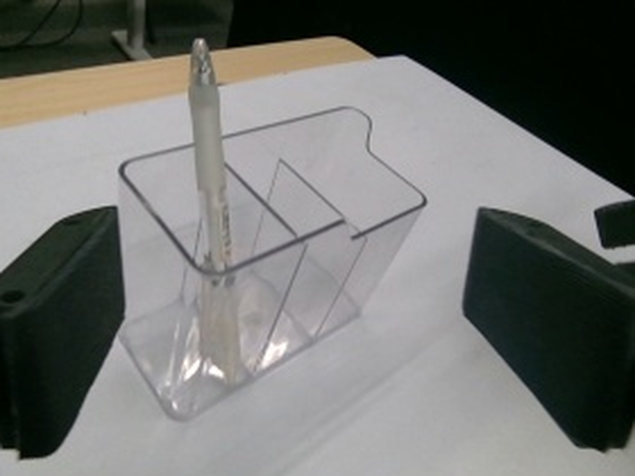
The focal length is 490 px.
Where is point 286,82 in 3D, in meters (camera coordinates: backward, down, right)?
(-0.470, -0.149, -0.030)

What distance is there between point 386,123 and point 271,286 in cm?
32.4

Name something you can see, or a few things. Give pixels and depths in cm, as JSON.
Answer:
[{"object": "holder", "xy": [339, 239], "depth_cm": 19.0}]

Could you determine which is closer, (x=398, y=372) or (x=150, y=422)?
(x=150, y=422)

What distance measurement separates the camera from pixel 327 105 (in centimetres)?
46.1

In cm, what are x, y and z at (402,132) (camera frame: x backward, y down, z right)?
(-46.1, -9.7, 7.6)

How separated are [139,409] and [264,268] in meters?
0.10

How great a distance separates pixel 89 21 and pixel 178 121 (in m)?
1.65

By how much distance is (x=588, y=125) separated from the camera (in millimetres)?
767

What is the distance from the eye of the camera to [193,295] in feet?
0.52

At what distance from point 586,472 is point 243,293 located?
21.0cm

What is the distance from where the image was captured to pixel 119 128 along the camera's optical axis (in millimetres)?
351

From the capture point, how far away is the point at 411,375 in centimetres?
27.2

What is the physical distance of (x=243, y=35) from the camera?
1337 mm

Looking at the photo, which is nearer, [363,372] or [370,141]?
[363,372]

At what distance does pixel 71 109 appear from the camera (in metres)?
0.38

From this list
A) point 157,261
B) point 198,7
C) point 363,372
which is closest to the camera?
point 157,261

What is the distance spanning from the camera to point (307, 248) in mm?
177
